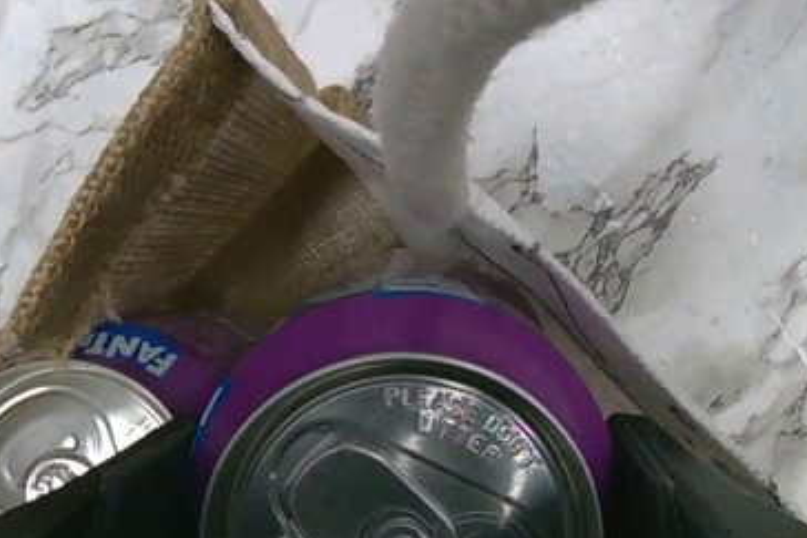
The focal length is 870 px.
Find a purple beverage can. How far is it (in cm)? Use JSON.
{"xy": [406, 450], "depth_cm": 11.5}
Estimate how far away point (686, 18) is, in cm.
27.3
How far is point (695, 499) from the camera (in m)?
0.10
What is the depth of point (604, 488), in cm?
12.2
